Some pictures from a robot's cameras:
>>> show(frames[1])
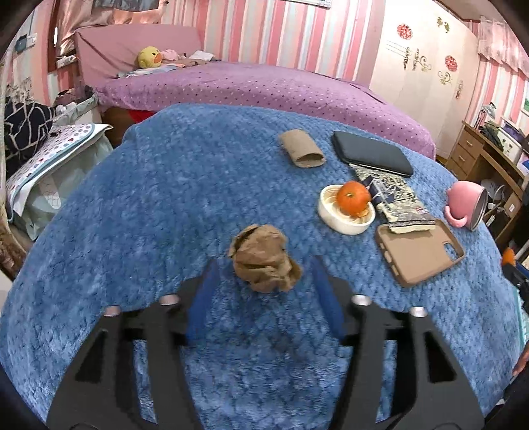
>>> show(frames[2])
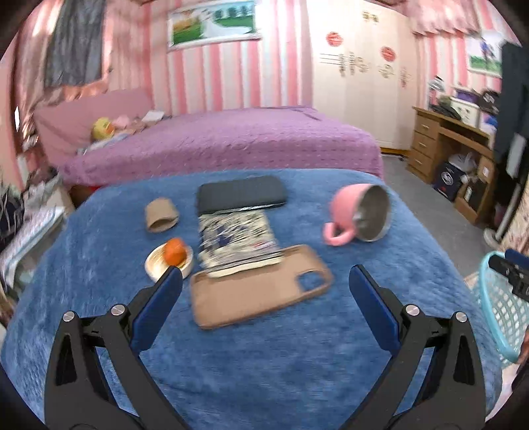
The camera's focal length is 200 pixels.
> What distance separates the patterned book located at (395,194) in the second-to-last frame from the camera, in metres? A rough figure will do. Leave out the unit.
0.23
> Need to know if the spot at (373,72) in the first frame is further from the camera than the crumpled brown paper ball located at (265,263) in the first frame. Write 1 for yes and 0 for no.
1
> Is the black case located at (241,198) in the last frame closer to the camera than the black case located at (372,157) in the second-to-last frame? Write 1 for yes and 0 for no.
0
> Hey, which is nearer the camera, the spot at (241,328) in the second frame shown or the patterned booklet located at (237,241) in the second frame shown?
spot at (241,328) in the second frame shown
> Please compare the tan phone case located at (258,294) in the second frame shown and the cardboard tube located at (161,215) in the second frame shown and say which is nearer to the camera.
tan phone case
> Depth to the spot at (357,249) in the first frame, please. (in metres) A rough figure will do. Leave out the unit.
0.18
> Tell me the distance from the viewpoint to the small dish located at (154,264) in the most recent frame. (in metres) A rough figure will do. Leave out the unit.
0.22
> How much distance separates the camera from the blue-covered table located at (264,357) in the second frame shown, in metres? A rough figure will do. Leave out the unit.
0.15
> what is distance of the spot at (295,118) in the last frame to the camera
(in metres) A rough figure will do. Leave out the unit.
1.29
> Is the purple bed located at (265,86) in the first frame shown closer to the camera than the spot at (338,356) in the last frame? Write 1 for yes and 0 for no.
0
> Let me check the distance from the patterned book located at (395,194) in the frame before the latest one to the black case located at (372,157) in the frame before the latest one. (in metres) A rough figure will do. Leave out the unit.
0.08
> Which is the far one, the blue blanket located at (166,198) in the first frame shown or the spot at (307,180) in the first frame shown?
spot at (307,180) in the first frame shown
